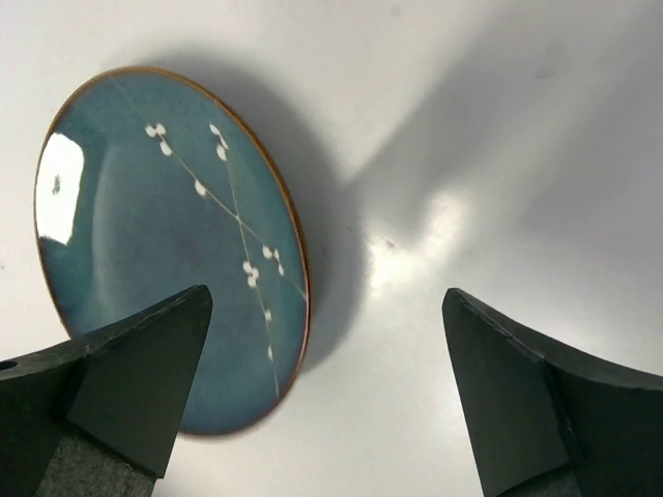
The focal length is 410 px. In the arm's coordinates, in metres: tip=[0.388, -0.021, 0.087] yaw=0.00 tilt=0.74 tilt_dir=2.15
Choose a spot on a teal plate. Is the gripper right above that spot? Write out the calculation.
Teal plate: at (162, 199)
Going straight down, the gripper lands at: (385, 255)
Offset right in the picture: about -0.137 m
Offset up in the picture: about 0.021 m
Picture right, in the arm's axes = (cos(yaw), sin(yaw)) = (cos(0.00), sin(0.00)) = (1.000, 0.000)
Picture up, in the arm's axes = (-sin(yaw), cos(yaw)) = (0.000, 1.000)
Move = offset right * picture right + offset up * picture up = -0.137 * (1.000, 0.000) + 0.021 * (0.000, 1.000) = (-0.137, 0.021) m
Goal = tip + move = (0.388, -0.021) + (-0.137, 0.021) = (0.251, 0.000) m
Distance to move = sqrt((-0.137)^2 + 0.021^2) = 0.139 m
Lined up (within 0.02 m)? 0.139 >= 0.02, so no
